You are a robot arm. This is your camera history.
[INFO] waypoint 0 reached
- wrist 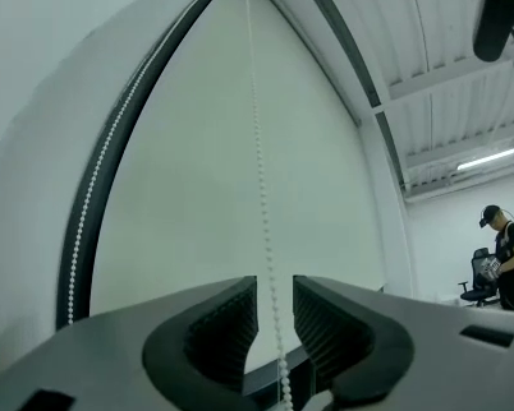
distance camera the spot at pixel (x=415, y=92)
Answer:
About 3.8 ft from the camera.
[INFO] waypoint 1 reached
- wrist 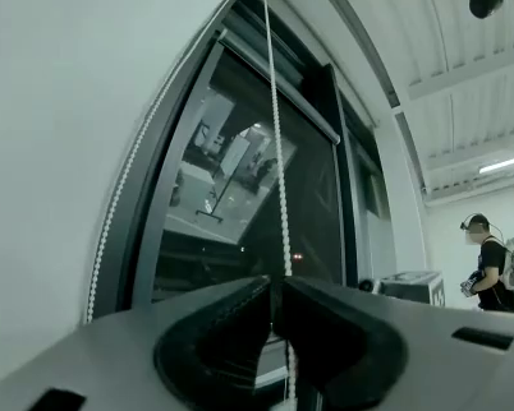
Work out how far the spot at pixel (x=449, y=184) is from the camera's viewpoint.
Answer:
8.6 ft or so.
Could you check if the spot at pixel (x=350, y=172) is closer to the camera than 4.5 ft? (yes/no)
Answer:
yes
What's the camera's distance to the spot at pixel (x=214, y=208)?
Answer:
Depth: 1.3 ft.
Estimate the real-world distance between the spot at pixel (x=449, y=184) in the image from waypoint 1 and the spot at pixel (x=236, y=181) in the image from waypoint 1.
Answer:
About 14.1 ft.
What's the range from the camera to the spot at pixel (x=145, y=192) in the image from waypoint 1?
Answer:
Around 1.0 ft.
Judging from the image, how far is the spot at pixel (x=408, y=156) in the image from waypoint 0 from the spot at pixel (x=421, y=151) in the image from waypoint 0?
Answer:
0.7 ft
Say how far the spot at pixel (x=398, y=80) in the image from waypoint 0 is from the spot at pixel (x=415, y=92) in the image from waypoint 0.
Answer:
That's roughly 0.7 ft.
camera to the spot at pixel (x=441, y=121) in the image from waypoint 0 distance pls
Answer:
About 5.3 ft.
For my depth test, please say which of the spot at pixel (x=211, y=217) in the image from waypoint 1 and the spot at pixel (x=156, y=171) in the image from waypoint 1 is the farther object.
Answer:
I think the spot at pixel (x=211, y=217) in the image from waypoint 1.
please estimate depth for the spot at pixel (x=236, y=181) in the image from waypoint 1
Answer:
It's 1.4 ft away.
